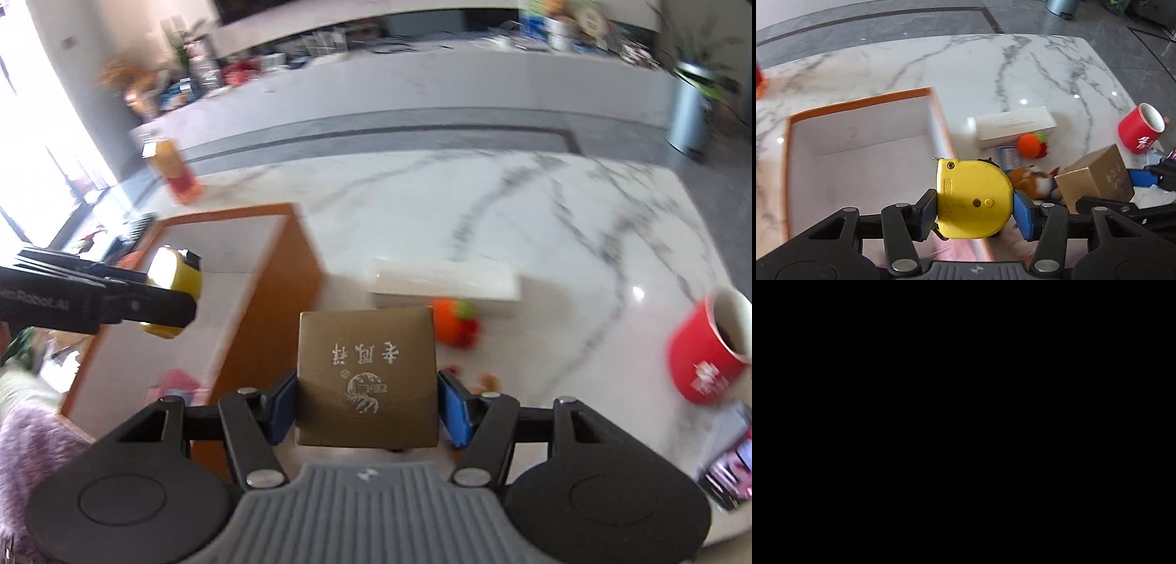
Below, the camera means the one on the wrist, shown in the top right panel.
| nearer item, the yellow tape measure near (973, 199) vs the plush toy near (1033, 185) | The yellow tape measure. |
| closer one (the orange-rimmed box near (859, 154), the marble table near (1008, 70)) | The orange-rimmed box. |
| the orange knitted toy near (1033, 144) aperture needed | 0.054 metres. |
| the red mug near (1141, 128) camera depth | 0.419 metres. |
